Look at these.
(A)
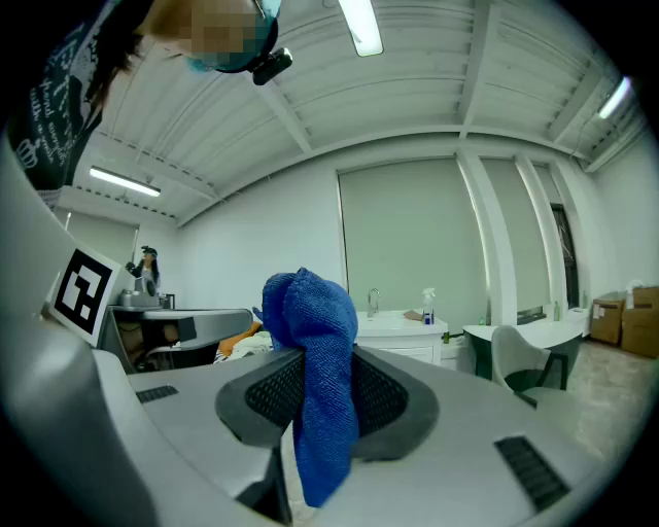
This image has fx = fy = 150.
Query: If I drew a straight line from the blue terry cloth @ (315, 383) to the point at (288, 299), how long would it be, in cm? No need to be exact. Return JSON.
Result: {"estimate_cm": 6}
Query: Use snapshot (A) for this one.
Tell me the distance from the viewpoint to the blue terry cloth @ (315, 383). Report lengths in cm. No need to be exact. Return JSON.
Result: {"estimate_cm": 8}
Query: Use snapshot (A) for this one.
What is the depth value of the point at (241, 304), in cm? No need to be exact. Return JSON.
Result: {"estimate_cm": 196}
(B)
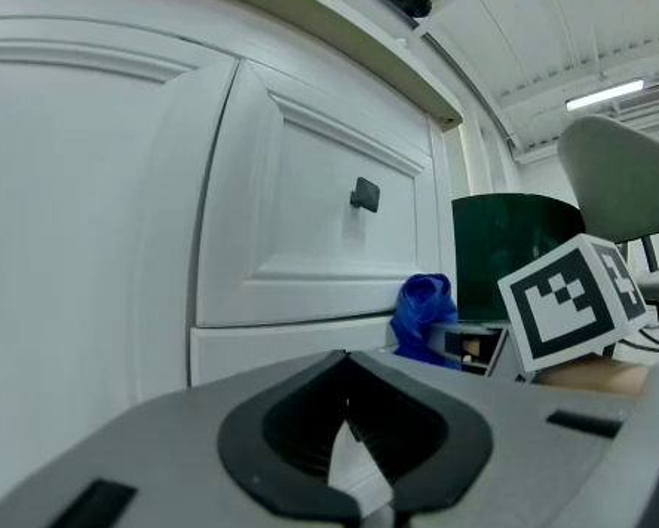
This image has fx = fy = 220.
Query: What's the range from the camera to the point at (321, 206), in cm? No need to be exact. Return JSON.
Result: {"estimate_cm": 20}
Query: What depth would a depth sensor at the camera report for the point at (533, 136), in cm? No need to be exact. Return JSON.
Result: {"estimate_cm": 267}
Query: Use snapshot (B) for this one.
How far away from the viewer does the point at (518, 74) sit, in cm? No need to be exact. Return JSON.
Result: {"estimate_cm": 169}
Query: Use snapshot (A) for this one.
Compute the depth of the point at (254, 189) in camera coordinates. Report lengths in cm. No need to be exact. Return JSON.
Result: {"estimate_cm": 213}
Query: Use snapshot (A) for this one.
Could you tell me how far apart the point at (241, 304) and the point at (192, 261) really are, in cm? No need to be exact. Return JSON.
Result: {"estimate_cm": 183}
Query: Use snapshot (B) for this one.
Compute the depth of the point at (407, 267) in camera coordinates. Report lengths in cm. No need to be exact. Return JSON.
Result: {"estimate_cm": 26}
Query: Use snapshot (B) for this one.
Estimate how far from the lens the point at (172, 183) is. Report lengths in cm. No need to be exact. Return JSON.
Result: {"estimate_cm": 13}
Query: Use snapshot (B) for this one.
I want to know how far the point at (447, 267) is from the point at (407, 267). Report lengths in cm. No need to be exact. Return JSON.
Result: {"estimate_cm": 9}
